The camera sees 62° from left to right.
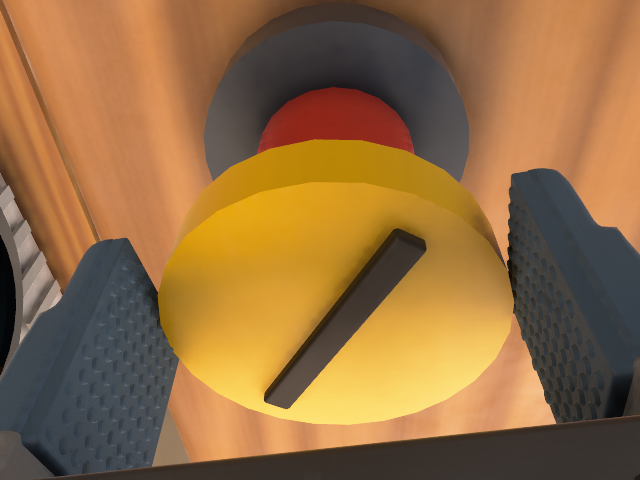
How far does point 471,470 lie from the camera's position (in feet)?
0.20

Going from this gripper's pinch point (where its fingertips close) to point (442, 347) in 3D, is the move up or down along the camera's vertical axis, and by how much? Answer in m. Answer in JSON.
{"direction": "down", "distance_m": 0.021}

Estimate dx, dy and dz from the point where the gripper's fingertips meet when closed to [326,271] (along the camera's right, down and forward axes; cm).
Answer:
(0.0, 0.0, -1.2)

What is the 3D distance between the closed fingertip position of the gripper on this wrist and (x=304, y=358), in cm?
2.4

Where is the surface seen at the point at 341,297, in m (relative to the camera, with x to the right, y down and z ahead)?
(0.005, 0.013, 0.124)

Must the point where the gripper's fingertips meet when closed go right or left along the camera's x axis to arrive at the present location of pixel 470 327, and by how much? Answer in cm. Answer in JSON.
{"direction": "right", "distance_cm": 3.5}

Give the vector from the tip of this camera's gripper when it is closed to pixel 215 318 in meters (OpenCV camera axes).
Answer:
(-0.027, 0.013, -0.001)

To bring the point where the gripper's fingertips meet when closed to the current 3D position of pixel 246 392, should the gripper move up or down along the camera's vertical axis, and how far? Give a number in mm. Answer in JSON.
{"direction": "down", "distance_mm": 36}

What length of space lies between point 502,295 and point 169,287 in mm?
77

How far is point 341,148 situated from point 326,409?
0.08 meters

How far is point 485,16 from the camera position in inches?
7.24

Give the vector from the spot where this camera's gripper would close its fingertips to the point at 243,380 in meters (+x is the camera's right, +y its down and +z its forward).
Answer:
(-0.022, 0.032, 0.015)

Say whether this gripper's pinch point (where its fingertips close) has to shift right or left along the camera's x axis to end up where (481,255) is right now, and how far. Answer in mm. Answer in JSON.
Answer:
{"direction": "right", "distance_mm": 33}

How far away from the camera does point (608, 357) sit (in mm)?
76

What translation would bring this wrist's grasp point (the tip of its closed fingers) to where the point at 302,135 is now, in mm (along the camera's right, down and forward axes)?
(-7, -37, 22)

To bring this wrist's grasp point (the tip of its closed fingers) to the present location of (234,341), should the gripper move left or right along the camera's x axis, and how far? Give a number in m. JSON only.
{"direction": "left", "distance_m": 0.023}

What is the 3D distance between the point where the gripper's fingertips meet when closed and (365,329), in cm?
1.8

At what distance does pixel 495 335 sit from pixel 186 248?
77mm

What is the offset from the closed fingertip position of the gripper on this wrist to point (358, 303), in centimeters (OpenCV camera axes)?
(0.7, 0.8, -1.0)

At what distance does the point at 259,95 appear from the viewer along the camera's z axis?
181mm
